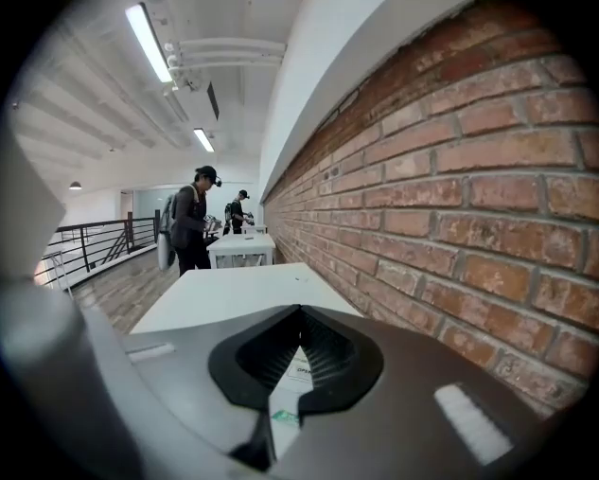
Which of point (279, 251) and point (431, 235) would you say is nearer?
point (431, 235)

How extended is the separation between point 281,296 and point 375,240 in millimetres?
322

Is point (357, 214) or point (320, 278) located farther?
point (320, 278)

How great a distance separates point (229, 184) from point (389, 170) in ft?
14.969

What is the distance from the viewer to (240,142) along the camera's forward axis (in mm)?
3234

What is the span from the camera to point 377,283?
0.314 meters

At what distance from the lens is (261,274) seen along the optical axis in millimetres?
607

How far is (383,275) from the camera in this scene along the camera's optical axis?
0.971 ft

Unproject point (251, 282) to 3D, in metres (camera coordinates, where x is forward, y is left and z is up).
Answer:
(0.524, 0.186, -0.164)

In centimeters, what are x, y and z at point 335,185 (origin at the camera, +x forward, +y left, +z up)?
(47.8, -12.7, 19.5)

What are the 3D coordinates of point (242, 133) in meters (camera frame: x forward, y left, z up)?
(2.806, 1.366, 2.555)

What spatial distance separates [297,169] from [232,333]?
965mm

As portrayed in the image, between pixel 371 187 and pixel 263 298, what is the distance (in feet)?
1.447

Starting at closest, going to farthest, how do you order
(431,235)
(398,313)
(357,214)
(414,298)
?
(431,235), (414,298), (398,313), (357,214)

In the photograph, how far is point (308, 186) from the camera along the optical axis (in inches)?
28.78

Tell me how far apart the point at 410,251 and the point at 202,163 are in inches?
204.02

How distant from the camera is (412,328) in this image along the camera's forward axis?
0.700 ft

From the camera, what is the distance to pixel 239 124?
245.9 centimetres

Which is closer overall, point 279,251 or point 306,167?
point 306,167

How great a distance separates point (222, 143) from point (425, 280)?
4608 mm

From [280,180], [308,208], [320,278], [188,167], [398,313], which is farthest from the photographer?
[188,167]

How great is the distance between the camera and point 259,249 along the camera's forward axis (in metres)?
1.215

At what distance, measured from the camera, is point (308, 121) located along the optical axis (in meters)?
0.461
